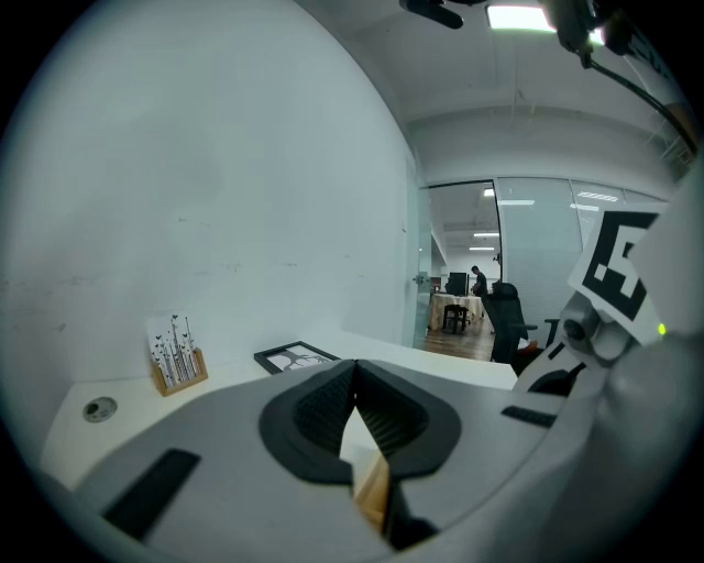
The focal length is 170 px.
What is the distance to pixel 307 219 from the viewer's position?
0.49 metres

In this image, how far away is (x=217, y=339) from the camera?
0.29 metres

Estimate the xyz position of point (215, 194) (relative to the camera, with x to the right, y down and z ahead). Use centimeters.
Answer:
(-29.7, -18.6, 27.0)

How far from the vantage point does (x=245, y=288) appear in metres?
0.35

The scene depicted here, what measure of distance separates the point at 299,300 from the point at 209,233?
0.978ft

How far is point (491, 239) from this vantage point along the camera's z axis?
2.95 metres

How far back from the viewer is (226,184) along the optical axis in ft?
0.94

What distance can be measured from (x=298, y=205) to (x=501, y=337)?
5.294ft

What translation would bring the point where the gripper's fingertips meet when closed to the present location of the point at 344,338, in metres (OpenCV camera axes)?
(-0.038, 0.149, 0.455)

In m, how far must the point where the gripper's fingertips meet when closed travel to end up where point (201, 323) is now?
0.36

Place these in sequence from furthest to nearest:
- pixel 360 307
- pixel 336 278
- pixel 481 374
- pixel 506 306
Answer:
pixel 506 306
pixel 360 307
pixel 336 278
pixel 481 374

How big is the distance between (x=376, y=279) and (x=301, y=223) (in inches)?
21.43

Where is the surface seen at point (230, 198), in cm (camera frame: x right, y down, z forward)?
(-27.6, -18.5, 30.0)

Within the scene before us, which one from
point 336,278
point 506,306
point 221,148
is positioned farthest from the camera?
point 506,306

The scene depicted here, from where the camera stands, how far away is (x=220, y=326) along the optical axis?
300 mm

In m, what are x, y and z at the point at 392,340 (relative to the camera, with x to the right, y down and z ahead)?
(0.285, 0.442, 1.170)

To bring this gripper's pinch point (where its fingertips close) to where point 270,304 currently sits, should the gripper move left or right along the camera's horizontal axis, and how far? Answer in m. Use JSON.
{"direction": "left", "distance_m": 0.226}

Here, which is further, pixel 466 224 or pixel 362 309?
pixel 466 224

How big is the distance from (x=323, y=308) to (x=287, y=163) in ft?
1.58

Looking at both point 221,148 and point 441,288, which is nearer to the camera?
point 221,148

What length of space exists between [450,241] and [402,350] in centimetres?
371.5

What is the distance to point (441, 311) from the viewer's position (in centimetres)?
314.6

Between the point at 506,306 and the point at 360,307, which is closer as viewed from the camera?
the point at 360,307

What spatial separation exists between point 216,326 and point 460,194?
3633mm

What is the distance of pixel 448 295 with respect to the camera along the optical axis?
3046 millimetres

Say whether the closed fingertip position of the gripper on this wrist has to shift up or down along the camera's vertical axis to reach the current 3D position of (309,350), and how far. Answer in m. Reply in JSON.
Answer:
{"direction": "down", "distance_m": 0.138}

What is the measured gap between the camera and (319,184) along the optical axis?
1.716 ft
